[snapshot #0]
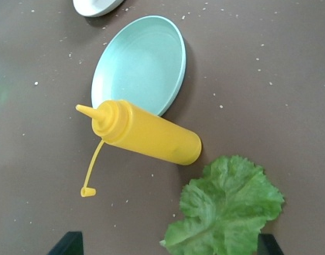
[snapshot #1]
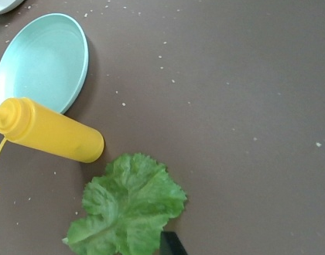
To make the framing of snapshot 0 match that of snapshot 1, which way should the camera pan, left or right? right
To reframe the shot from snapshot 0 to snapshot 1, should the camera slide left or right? right
